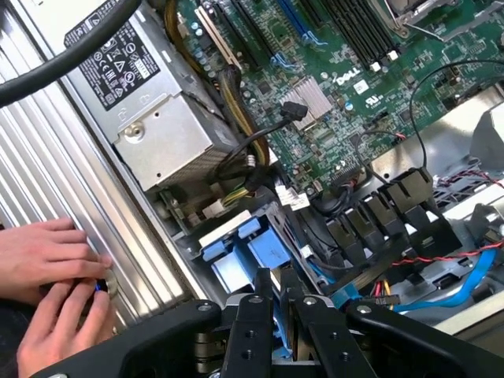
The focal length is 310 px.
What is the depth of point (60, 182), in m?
0.421
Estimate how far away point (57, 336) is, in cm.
30.3
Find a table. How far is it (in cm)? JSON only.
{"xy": [47, 157], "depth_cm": 42.1}
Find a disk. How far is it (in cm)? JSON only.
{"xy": [272, 257], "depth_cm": 22.6}
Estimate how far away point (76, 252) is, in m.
0.366
